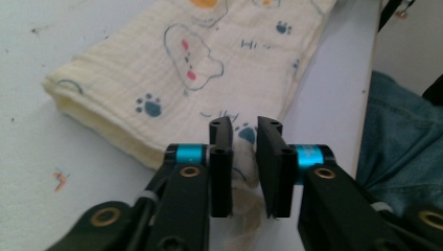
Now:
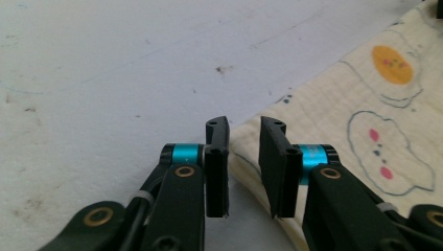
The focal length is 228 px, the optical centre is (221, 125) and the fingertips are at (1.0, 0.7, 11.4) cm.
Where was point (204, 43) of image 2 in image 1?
[19, 13]
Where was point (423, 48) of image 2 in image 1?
out of view
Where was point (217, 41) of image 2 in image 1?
[33, 9]
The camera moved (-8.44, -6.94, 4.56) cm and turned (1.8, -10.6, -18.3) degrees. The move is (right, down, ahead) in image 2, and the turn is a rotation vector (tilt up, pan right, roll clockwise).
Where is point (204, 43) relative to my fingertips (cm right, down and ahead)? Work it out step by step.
Same point in image 1: (19, 13)
Lens distortion: small
Corrected for the turn = (19, 13) rotated by (-1.8, 10.6, 18.3) degrees = (123, -10)
Disparity in x = 123 - 204 = -81 px
Pixels from centre = 123 - 221 = -98 px
Depth = (focal length * move right - pixels from centre * move ahead) / disparity = (228 * (-8.44) - (-98) * 4.56) / (-81) = (-1924.32 - (-446.88)) / (-81) = -1477.44 / (-81) = 18.2 cm
Right of the camera = (x - centre x) * depth / focal length = (204 - 221) * 18.2 / 228 = -1.4 cm
Down from the camera = (y - centre y) * depth / focal length = (43 - 125) * 18.2 / 228 = -6.5 cm
From the fingertips = (right, down, depth) - fingertips = (-1.4, -6.5, 18.2) - (1.0, 0.7, 11.4) = (-2.4, -7.2, 6.8) cm
Would closing now pinch that exact spot? no
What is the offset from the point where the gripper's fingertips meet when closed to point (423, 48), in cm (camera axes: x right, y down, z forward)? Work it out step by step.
Same point in image 1: out of view, so can't triangulate
Depth by eye: about 20.8 cm
Right of the camera: about 18.6 cm
Down from the camera: about -7.1 cm
From the fingertips = (right, down, depth) - fingertips = (18.6, -7.1, 20.8) - (1.0, 0.7, 11.4) = (17.6, -7.8, 9.4) cm
Would closing now pinch that exact spot? no
